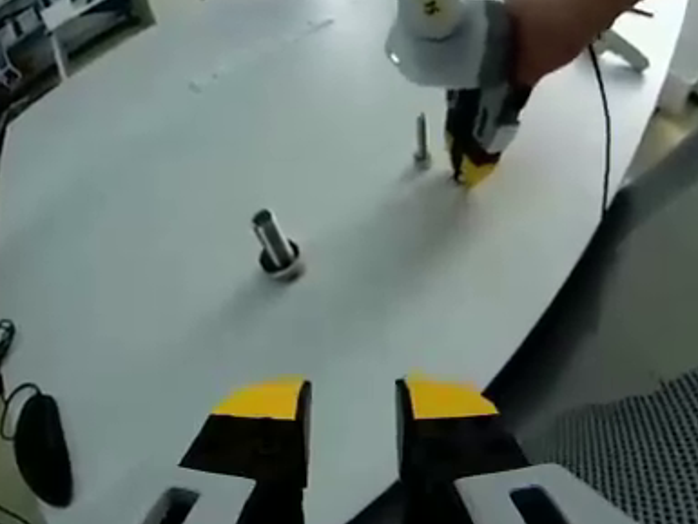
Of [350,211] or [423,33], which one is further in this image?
[350,211]

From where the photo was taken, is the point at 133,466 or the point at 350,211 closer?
the point at 133,466

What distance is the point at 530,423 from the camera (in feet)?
0.771

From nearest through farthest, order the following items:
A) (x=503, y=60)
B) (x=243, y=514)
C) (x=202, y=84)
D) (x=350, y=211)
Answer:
(x=243, y=514) → (x=503, y=60) → (x=350, y=211) → (x=202, y=84)

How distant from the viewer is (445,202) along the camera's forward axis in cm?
34.9

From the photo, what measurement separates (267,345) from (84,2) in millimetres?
2984

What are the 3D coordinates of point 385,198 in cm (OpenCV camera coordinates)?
(3.5, -6.0, 36.1)

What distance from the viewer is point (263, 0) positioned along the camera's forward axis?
77.9 centimetres

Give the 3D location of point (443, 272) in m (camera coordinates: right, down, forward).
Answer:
(0.077, 0.010, 0.309)

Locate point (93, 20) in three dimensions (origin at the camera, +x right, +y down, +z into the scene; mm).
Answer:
(-3255, -2891, 3309)

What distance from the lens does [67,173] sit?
487 mm

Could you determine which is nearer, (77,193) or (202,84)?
(77,193)

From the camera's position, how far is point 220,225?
0.373 meters

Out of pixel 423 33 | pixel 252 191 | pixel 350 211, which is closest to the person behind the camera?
pixel 423 33

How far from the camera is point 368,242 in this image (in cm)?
33.6

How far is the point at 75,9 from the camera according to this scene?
1.672 meters

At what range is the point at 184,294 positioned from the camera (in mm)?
333

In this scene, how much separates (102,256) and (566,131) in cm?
55.7

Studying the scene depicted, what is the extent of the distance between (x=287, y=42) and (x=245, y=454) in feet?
2.233

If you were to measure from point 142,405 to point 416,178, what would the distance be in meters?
0.330

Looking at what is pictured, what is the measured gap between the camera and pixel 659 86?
16.10 inches

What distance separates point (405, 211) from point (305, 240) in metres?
0.095

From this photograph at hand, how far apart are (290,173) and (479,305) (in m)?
0.237
